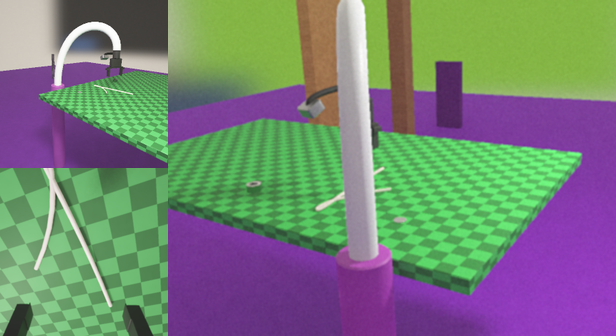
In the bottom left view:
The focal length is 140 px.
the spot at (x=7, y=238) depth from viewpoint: 8.0 in
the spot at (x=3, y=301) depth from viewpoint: 10.5 in
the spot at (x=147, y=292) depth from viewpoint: 10.4 in
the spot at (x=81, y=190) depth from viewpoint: 6.9 in
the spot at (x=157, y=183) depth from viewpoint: 7.0 in
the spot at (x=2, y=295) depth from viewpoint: 10.2 in
